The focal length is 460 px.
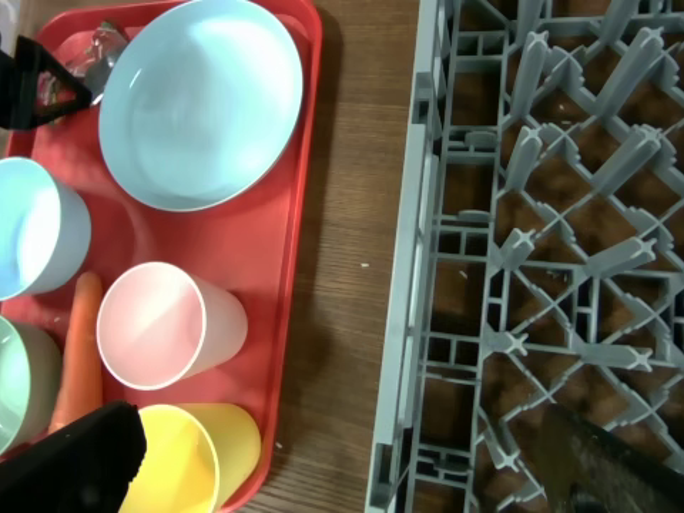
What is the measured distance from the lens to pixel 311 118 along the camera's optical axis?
35.2 cm

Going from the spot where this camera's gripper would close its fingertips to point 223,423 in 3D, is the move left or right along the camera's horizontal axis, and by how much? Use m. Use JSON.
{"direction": "left", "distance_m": 0.075}

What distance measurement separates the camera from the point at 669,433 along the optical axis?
274 millimetres

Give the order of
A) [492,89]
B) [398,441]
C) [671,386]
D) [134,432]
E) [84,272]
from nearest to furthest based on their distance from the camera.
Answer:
[134,432]
[398,441]
[671,386]
[492,89]
[84,272]

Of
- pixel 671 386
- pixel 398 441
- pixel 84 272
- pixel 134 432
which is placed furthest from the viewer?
pixel 84 272

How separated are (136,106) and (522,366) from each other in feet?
1.217

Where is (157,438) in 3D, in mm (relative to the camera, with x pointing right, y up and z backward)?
(-121, -119, -300)

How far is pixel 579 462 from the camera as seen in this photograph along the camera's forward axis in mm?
79

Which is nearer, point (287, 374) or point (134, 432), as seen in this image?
point (134, 432)

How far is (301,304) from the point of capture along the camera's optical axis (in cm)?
34.4

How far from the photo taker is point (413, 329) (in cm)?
25.0

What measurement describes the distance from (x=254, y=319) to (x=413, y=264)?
16.0 centimetres

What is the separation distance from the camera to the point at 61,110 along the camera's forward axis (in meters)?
0.370

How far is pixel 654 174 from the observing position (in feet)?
0.966

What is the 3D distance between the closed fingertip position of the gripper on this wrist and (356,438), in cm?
24.2

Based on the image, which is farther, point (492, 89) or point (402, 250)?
point (492, 89)

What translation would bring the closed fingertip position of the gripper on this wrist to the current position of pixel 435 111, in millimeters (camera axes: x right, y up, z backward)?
(55, 118, -172)

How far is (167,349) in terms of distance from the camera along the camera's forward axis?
0.992ft

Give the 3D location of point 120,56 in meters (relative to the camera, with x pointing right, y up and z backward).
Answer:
(-0.196, 0.177, -0.402)

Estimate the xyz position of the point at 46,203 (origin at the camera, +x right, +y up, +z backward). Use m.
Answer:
(-0.265, 0.048, -0.407)

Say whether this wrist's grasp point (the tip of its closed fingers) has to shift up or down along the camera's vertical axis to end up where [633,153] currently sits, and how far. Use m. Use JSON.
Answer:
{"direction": "up", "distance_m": 0.086}

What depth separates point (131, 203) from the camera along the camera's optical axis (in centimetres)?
39.4

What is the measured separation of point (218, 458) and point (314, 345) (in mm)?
100

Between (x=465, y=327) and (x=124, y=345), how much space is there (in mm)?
219

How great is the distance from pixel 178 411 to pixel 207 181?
0.180 m

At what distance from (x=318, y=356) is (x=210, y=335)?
0.294 feet

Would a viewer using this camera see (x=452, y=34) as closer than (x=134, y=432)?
No
